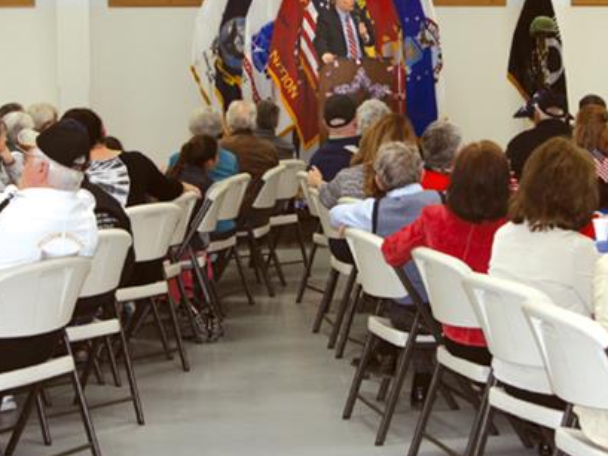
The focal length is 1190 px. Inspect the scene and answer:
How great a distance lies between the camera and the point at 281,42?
9.39m

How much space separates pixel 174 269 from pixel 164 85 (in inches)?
171

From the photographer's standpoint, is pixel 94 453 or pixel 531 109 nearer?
pixel 94 453

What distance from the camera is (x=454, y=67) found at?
33.6 ft

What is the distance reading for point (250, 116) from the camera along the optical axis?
7.83m

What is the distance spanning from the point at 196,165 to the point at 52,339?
2814 mm

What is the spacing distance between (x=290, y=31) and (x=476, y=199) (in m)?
5.58

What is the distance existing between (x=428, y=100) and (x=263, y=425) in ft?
16.9

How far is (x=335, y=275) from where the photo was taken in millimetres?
6564

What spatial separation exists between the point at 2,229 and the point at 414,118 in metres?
5.87

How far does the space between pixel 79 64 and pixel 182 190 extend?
12.8 ft

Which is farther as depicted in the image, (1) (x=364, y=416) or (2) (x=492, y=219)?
(1) (x=364, y=416)

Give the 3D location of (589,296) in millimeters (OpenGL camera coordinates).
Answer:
(885, -212, -3662)

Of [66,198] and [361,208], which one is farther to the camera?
[361,208]

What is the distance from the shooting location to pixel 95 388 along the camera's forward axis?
552 centimetres

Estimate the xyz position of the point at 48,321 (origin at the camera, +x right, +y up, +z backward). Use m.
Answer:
(-0.85, -0.31, -3.96)

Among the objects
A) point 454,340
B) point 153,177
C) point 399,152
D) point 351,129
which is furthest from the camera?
point 351,129

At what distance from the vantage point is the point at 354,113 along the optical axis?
23.2 ft

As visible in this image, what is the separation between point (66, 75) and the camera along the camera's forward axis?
9703 mm

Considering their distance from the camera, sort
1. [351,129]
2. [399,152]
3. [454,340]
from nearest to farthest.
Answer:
[454,340]
[399,152]
[351,129]

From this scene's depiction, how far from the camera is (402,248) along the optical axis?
420 cm

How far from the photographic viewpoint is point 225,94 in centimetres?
954

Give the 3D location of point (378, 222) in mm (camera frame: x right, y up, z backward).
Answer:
(308, 25, -4908)
